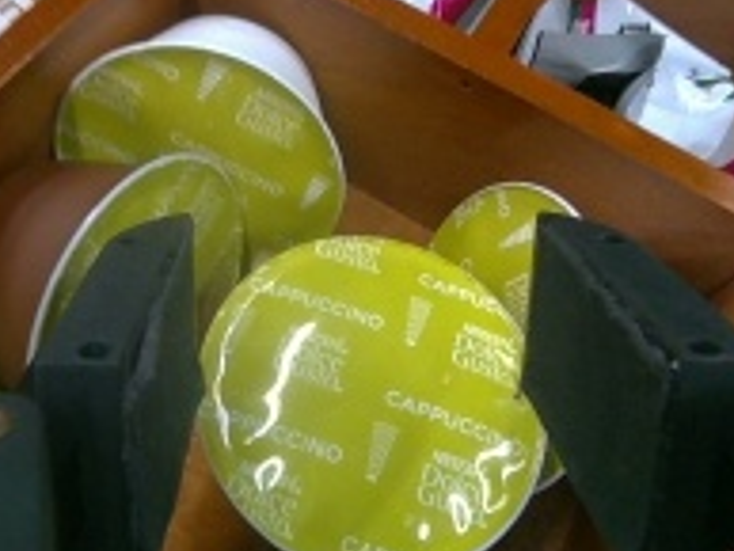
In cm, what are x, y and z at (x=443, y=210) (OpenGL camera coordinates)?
(1.5, 1.4, -17.6)

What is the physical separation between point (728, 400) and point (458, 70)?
0.087 metres

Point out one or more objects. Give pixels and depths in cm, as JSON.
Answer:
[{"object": "green-lidded cappuccino capsule", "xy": [374, 408], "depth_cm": 12.3}]

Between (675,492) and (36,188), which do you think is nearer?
(675,492)

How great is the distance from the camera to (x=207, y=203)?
0.448 feet

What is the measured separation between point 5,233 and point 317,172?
0.175 ft

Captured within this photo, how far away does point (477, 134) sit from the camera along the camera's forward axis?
15.5 centimetres

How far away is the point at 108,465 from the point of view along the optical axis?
6.9 cm

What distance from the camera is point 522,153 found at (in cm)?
15.4

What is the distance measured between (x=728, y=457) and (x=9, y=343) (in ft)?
0.303

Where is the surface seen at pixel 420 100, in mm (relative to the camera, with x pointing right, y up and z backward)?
(10, 33, -154)

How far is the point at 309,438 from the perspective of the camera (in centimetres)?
12.0

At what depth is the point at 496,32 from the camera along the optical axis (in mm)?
149

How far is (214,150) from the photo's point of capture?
14.0 cm

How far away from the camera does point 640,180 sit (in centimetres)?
14.7

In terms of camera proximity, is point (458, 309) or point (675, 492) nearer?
point (675, 492)

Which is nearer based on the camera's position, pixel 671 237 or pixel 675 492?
pixel 675 492
